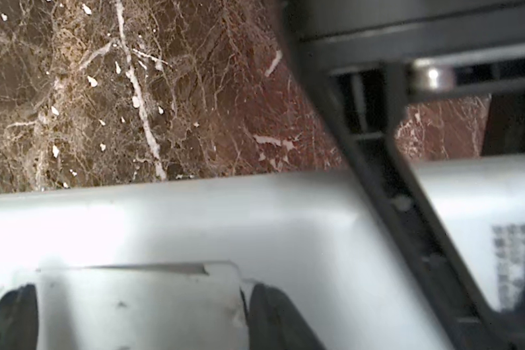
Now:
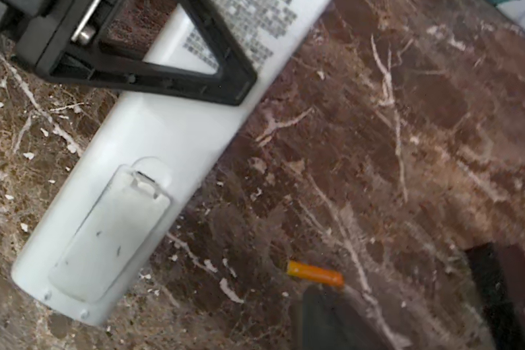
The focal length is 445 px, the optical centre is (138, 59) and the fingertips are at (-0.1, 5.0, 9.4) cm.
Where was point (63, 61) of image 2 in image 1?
[357, 77]
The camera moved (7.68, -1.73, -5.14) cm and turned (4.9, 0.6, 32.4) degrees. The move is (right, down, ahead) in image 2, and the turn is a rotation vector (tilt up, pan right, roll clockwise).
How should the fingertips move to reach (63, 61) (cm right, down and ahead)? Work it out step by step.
Same point in image 1: (357, 77)
Lens distortion: small
Without the rotation = (357, 77) rotated by (-4.9, -0.6, -32.4) degrees = (337, -5)
Parallax in x = 337 - 63 = 274 px
Pixels from centre = 337 - 138 = 199 px
Depth = (focal length * move right - pixels from centre * move ahead) / parallax = (445 * 7.68 - 199 * (-5.14)) / 274 = (3417.6 - (-1022.86)) / 274 = 4440.46 / 274 = 16.2 cm
Right of the camera = (x - centre x) * depth / focal length = (63 - 138) * 16.2 / 445 = -2.7 cm
Down from the camera = (y - centre y) * depth / focal length = (61 - 59) * 16.2 / 445 = 0.1 cm
Offset = (right, down, depth) - fingertips = (-2.7, 0.1, 16.2) - (-0.1, 5.0, 9.4) = (-2.6, -4.9, 6.8) cm
Would closing now pinch that exact spot? no
